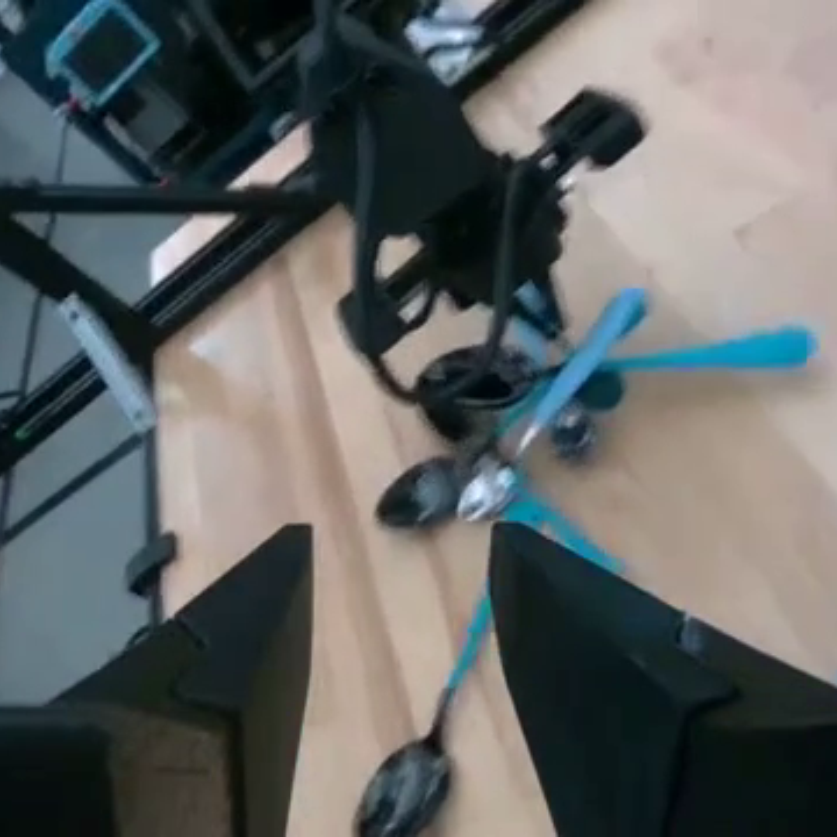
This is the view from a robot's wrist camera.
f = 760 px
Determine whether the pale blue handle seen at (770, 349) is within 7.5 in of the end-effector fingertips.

No.

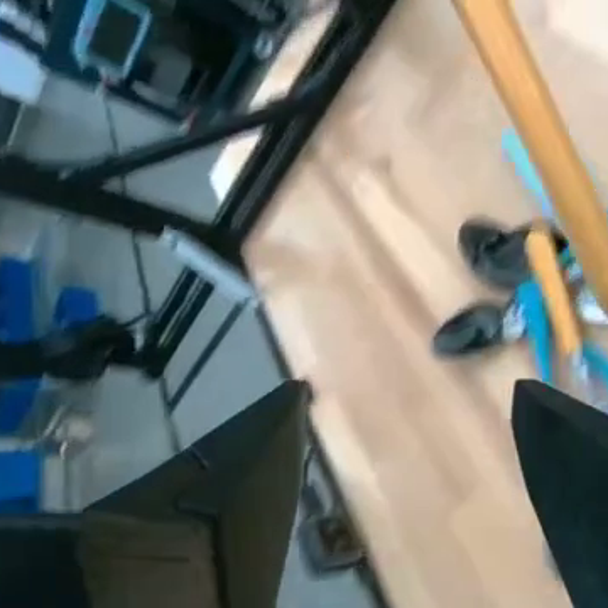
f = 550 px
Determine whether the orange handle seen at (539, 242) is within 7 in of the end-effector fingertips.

No.

